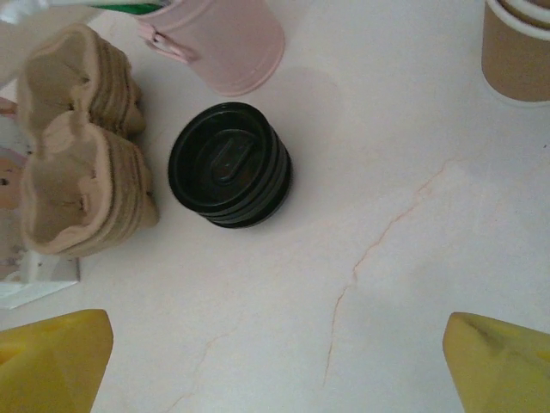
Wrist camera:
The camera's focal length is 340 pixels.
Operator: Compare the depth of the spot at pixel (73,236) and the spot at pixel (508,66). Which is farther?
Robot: The spot at pixel (73,236)
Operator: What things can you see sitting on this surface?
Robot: Cup carriers, black lids, a pink bucket, paper cups
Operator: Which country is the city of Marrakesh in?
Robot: Morocco
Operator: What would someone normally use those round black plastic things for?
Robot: They are lids used to cover takeaway drink cups and help prevent spills.
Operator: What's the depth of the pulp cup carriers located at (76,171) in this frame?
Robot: 320 mm
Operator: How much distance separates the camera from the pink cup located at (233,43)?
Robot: 271 mm
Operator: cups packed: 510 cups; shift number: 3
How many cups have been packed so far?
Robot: 510 cups
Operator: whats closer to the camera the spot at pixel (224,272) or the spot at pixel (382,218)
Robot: The spot at pixel (382,218)
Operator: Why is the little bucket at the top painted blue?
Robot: It isn't blue; it's pink.
